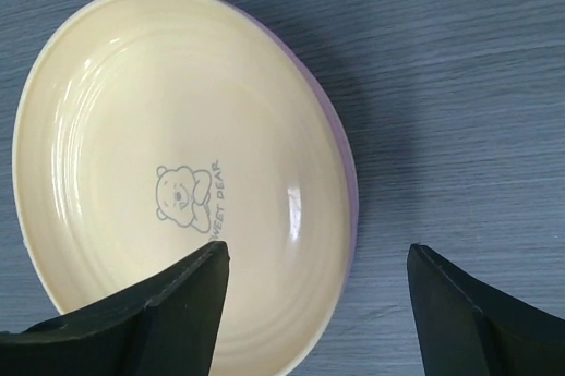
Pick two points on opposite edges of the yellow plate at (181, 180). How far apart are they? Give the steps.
Physical span ≈ 18.9 cm
Opposite edges: (25, 85), (345, 280)
Apparent span = sqrt((345 - 25)^2 + (280 - 85)^2) = 375 px
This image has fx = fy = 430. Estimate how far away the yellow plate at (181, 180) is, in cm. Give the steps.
Depth = focal length * physical span / apparent span = 430 * 18.9 / 375 = 21.7 cm
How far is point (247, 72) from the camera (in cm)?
20.4
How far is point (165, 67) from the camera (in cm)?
22.3
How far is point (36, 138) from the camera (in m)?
0.231
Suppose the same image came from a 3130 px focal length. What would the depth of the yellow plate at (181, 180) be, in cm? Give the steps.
Depth = focal length * physical span / apparent span = 3130 * 18.9 / 375 = 157.8 cm
